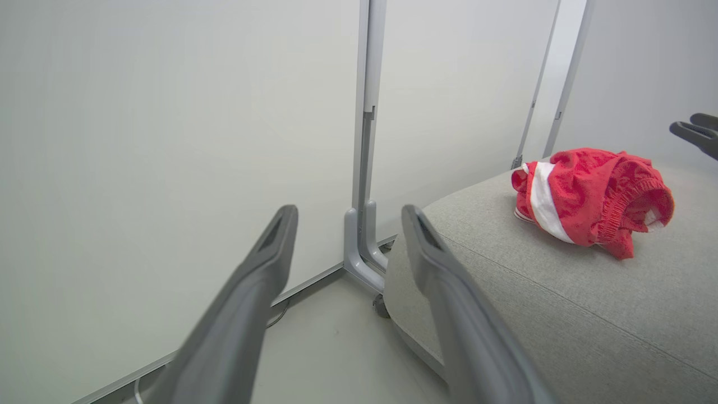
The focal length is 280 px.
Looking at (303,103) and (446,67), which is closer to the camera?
(303,103)

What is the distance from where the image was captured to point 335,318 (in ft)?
2.29

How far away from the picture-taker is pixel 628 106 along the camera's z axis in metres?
1.01

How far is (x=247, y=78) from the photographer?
450mm

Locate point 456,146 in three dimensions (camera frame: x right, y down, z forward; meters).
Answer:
(0.362, -0.173, 0.995)

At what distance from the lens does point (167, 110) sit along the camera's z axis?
391 mm

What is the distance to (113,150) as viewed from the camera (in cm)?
36.3

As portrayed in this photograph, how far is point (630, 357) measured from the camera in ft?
0.89

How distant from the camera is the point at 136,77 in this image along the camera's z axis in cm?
35.5

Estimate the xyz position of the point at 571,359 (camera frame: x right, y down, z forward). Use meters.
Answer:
(0.248, 0.193, 0.305)

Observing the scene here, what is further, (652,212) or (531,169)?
(531,169)

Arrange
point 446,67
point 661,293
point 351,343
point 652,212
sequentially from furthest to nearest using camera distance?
point 446,67 > point 351,343 > point 652,212 > point 661,293

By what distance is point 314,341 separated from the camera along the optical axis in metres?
0.63

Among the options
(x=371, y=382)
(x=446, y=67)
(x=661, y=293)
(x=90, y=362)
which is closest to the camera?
(x=661, y=293)

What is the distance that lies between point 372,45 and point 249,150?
35.4cm

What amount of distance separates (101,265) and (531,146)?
1654 millimetres

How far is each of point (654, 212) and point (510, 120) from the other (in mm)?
1012

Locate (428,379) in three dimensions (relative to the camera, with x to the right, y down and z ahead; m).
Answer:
(0.149, 0.386, 0.561)

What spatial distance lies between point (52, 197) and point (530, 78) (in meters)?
1.56

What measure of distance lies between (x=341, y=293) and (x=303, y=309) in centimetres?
11.7

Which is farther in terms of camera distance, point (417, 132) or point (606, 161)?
point (417, 132)

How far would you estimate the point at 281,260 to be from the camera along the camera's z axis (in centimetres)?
8.5

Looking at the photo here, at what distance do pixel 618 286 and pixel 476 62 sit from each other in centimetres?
79.9
